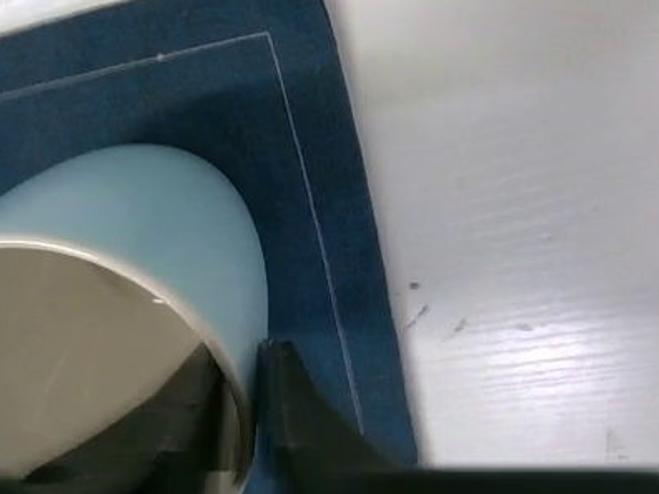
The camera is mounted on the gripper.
**Depth reading at pixel x=55, y=300?**
180 millimeters

**How far off is pixel x=461, y=283 from whoever took this picture?**
222 millimeters

**Please tell me whether pixel x=458, y=388 or pixel x=252, y=93 is farther from the camera.**
pixel x=458, y=388

**please estimate depth for pixel x=128, y=260**
115 millimeters

**Pixel x=55, y=300 to pixel x=458, y=388, how far?**
139 millimeters

**What's the depth to pixel x=593, y=207?**
212 millimeters

**Give me the range from the camera to pixel x=599, y=117.**
203 millimeters

